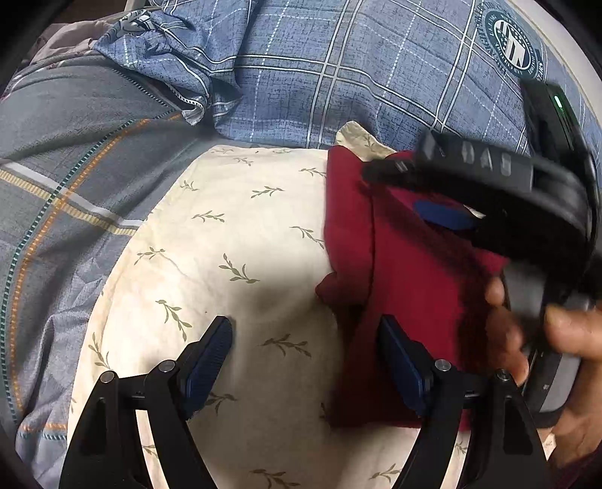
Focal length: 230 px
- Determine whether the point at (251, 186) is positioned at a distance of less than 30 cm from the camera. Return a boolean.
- True
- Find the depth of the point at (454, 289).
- 12.2 cm
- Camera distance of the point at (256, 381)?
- 10.5 cm
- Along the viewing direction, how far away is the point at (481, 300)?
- 11.7 cm
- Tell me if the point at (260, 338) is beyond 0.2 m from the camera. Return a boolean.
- False
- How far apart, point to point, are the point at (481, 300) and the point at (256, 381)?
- 14.5 cm
